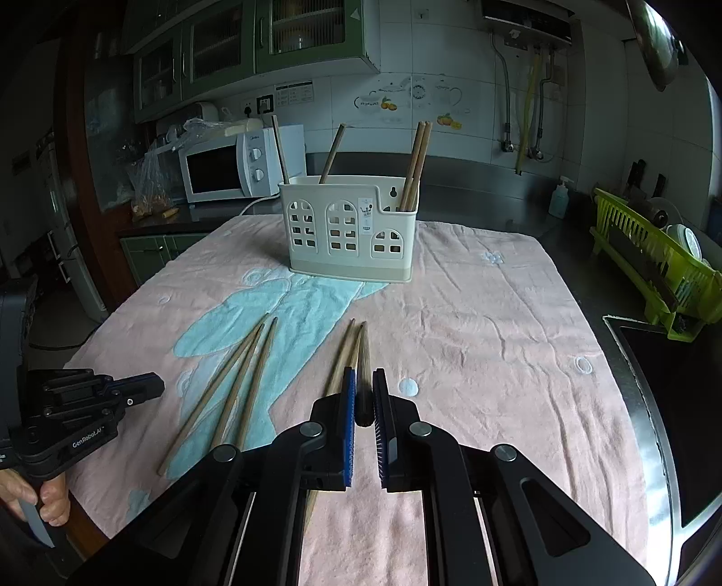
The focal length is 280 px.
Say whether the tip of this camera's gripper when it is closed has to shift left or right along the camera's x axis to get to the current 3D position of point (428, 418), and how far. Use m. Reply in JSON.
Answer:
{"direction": "right", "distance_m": 0.060}

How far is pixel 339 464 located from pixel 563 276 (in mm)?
582

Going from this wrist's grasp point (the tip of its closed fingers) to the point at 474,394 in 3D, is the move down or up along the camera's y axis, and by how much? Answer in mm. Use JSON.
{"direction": "down", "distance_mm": 50}

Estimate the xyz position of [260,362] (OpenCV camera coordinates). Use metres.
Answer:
(-0.108, 0.060, 0.283)

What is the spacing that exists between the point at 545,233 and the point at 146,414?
92.9 cm

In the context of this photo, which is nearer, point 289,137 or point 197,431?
point 197,431

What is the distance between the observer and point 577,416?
0.206 meters

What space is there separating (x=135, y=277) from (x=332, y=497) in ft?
4.560

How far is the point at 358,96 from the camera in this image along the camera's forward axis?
0.882 meters

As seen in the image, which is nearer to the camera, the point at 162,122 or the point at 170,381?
the point at 170,381

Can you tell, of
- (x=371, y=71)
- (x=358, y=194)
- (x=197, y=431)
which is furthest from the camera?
(x=371, y=71)

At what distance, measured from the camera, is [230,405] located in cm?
23.8

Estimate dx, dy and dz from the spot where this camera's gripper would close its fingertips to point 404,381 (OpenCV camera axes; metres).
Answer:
(0.043, 0.037, 0.136)

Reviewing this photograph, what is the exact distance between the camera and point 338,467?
2.65 inches

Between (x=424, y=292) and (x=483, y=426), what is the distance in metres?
0.210

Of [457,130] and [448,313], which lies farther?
[457,130]

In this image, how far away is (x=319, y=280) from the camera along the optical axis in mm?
410

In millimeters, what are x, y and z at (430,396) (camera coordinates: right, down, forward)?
(67, 85, 249)

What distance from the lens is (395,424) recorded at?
0.085 meters

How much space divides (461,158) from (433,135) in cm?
14.7

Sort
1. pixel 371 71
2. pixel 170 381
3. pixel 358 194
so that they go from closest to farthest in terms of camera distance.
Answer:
pixel 170 381, pixel 358 194, pixel 371 71

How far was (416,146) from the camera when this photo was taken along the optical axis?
0.250m

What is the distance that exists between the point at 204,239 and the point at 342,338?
48.7 cm

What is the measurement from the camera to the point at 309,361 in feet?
0.947

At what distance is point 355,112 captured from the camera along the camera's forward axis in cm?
92.5

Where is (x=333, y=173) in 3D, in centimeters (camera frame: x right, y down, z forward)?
(-11.2, -57.0, 108.8)

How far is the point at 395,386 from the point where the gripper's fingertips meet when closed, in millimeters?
142
